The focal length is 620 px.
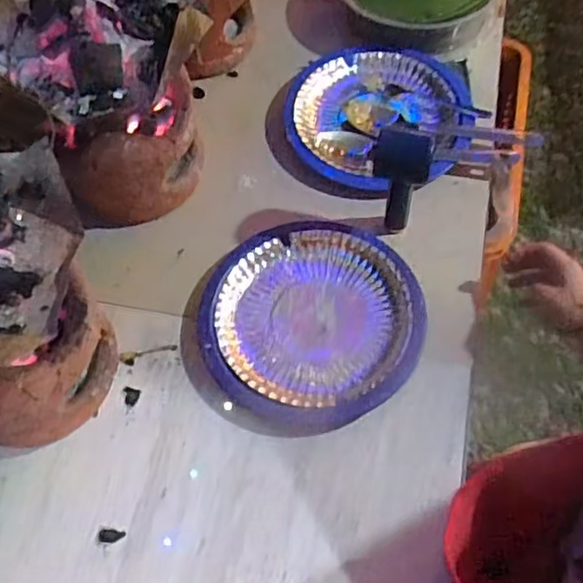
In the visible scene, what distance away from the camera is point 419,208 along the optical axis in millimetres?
771

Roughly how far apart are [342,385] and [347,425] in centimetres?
4.3

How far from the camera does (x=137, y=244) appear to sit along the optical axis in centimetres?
77.7

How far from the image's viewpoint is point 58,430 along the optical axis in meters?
0.64

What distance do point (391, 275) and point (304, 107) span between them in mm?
287

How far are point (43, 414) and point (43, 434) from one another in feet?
0.14

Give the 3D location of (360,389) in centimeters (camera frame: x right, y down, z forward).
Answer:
(7.4, 10.4, 66.1)

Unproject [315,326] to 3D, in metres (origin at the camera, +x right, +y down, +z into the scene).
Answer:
(0.028, 0.040, 0.713)

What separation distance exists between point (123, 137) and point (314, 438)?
379 mm

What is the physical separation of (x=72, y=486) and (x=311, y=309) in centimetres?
31.6

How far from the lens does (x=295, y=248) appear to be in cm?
75.0

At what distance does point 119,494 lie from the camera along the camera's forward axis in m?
0.64

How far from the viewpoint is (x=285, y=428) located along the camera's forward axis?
2.149ft

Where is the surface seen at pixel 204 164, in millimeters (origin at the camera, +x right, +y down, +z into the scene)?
(-113, -165, 814)

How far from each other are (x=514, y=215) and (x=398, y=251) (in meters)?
0.32

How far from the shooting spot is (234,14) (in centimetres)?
87.4

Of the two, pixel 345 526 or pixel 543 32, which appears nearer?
pixel 345 526

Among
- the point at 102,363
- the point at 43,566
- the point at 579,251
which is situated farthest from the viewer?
the point at 579,251

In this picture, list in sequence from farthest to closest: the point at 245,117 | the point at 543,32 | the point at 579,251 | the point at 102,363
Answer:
the point at 543,32, the point at 579,251, the point at 245,117, the point at 102,363

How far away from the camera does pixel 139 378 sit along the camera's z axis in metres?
0.70

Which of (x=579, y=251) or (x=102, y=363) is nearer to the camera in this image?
(x=102, y=363)

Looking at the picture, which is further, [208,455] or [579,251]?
[579,251]

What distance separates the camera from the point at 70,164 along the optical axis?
2.239 feet
